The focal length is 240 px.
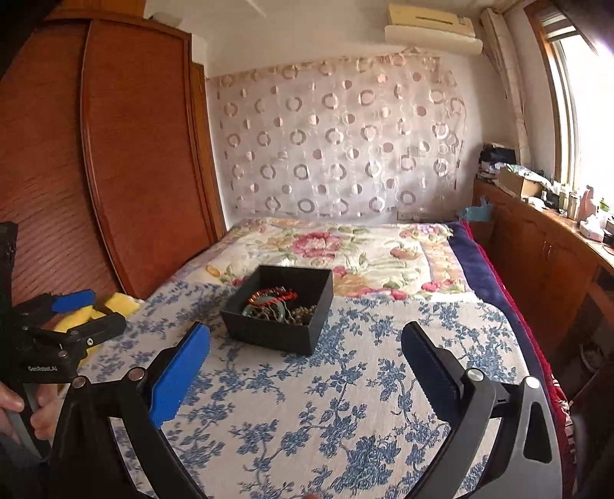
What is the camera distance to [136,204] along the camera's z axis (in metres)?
0.842

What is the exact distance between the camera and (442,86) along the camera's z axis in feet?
4.472

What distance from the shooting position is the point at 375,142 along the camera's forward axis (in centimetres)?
178.9

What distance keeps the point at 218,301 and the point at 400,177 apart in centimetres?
193.8

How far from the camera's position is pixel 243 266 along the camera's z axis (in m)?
1.093

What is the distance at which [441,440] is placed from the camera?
0.154m

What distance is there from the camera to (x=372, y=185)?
77.81 inches

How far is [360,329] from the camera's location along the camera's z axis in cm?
32.1

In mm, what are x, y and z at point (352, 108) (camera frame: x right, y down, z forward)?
(399, -1271, 1686)

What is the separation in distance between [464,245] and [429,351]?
125.6 centimetres

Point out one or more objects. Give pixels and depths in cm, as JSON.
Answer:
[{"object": "wooden wardrobe", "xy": [115, 154], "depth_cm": 67.6}]

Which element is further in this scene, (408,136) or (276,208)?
(276,208)

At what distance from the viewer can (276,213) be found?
2305 mm

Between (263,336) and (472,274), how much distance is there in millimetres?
952

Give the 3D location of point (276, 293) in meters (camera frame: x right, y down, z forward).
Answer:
(-0.047, 0.055, 0.380)

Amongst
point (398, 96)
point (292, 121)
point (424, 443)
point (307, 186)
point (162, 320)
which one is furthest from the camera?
point (307, 186)

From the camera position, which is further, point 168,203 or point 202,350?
point 168,203

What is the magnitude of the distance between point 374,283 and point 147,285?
1.009 metres
